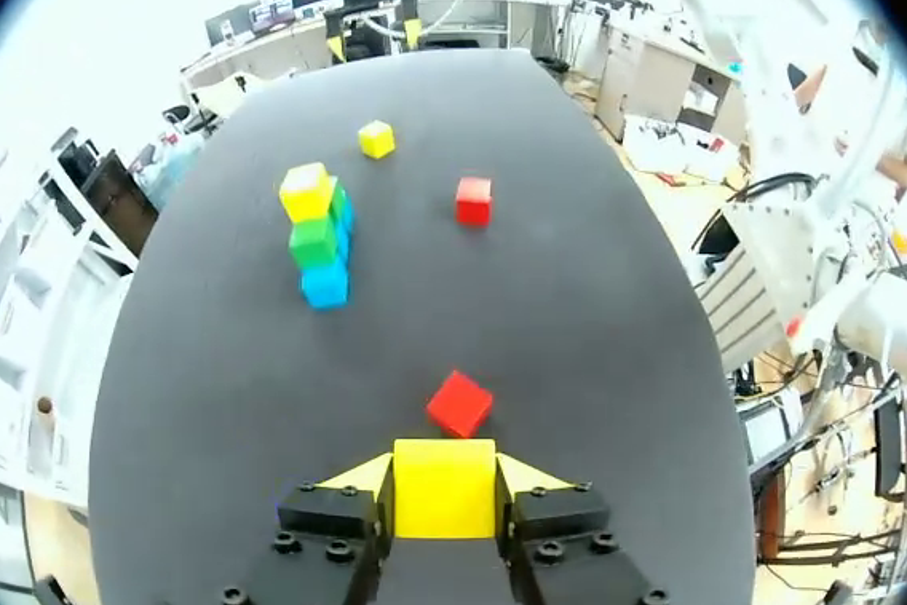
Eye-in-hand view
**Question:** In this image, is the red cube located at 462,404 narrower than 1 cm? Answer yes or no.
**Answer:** No.

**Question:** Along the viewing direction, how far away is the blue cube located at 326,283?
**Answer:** ~24.9 cm.

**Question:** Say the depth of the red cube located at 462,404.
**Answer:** ~20.3 cm.

